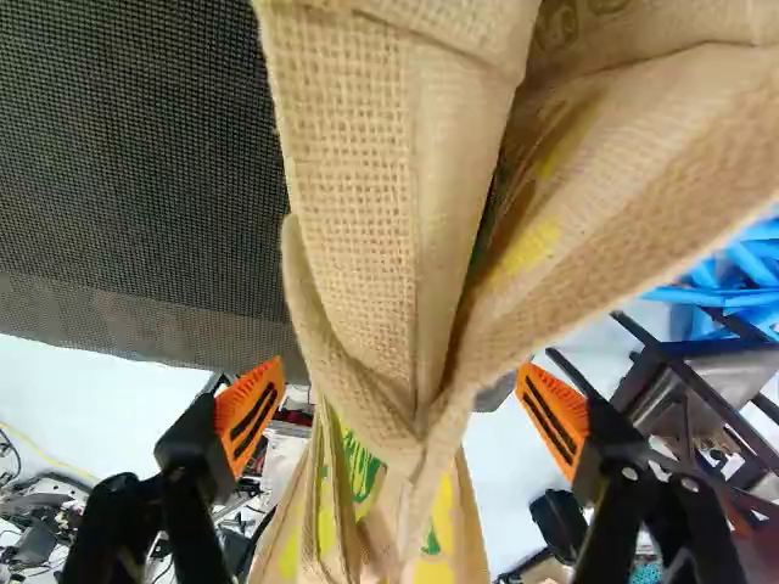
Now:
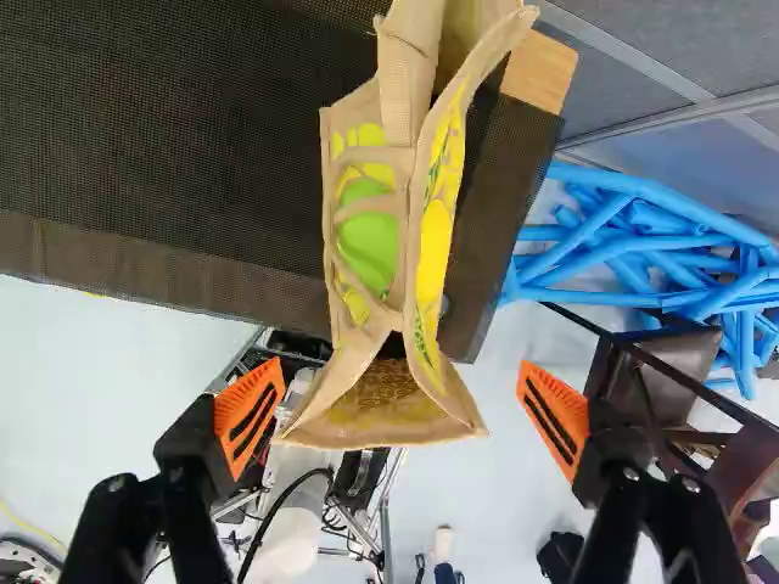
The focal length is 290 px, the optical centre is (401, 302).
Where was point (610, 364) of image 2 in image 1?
[650, 378]
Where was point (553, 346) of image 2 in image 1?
[584, 332]
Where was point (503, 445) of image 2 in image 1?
[511, 420]
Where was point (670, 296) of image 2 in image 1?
[736, 294]
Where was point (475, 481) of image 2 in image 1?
[478, 447]
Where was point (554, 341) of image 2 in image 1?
[584, 327]
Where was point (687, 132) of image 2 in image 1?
out of view
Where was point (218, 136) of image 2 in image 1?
[119, 132]
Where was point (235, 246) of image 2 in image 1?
[178, 288]
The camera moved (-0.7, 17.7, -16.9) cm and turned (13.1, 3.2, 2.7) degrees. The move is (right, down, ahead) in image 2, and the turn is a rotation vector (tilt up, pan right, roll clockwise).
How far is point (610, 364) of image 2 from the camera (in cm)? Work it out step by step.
Match in image 1: (650, 378)
Lens distortion: small
Corrected for the turn = (650, 378) rotated by (-13.1, -3.2, -2.7) degrees = (647, 437)
Parallax in y = 437 − 364 = 73 px
Pixels from centre = 437 − 302 = 135 px
Depth = (focal length × move down − pixels from centre × move ahead) ÷ parallax = (290 × 17.7 − 135 × (-16.9)) ÷ 73 = (5133 − (-2281.5)) ÷ 73 = 7414.5 ÷ 73 = 101.6 cm
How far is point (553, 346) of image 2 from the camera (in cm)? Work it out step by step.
Match in image 1: (584, 332)
Lens distortion: small
Corrected for the turn = (584, 332) rotated by (-13.1, -3.2, -2.7) degrees = (573, 391)
Parallax in y = 391 − 346 = 45 px
Pixels from centre = 391 − 302 = 89 px
Depth = (focal length × move down − pixels from centre × move ahead) ÷ parallax = (290 × 17.7 − 89 × (-16.9)) ÷ 45 = (5133 − (-1504.1)) ÷ 45 = 6637.1 ÷ 45 = 147.5 cm
